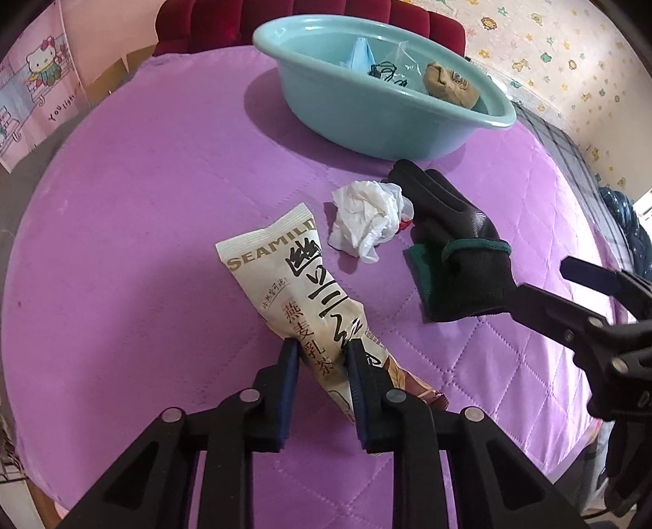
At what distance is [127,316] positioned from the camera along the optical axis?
0.136 metres

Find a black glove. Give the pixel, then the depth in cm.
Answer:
(455,241), 15.0 cm

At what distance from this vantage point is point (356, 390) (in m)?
0.086

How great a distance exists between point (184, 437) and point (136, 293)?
130mm

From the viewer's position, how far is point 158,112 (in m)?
0.219

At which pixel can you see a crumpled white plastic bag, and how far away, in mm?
(367, 215), 157 mm

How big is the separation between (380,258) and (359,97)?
0.379 feet

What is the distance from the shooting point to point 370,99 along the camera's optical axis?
0.145 m

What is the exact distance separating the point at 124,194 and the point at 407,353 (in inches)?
10.23

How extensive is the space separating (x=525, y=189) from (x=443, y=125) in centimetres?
20.2

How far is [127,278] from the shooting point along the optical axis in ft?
0.478

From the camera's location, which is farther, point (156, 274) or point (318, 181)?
point (318, 181)

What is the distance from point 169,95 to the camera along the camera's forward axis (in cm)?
23.5

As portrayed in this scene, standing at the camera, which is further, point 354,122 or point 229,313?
point 354,122

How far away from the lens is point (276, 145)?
216 millimetres

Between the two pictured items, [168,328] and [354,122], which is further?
[354,122]

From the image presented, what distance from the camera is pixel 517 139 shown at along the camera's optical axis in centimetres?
31.6

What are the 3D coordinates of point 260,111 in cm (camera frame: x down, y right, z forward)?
(-16.5, -6.9, 23.6)

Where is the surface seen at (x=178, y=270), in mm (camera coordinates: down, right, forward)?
(3, -100, 156)

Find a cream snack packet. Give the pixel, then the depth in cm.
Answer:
[282,279], 11.9 cm
